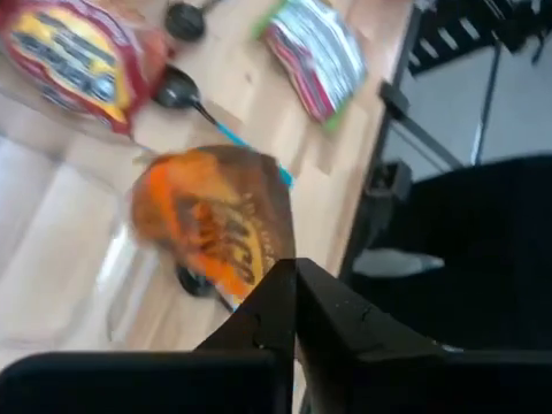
> Where along the depth axis is the food packet @ (219, 224), counting from the camera? In millimetres, please.
130 millimetres
> How far back from the lens is the spot at pixel (358, 181)? In millimetres, please.
489 millimetres
> closer one? the spot at pixel (205, 99) / the spot at pixel (480, 119)
The spot at pixel (205, 99)
> Compute the norm of the vector from the food packet @ (219, 224) to the spot at pixel (252, 224). In millimetres, please.
12 millimetres
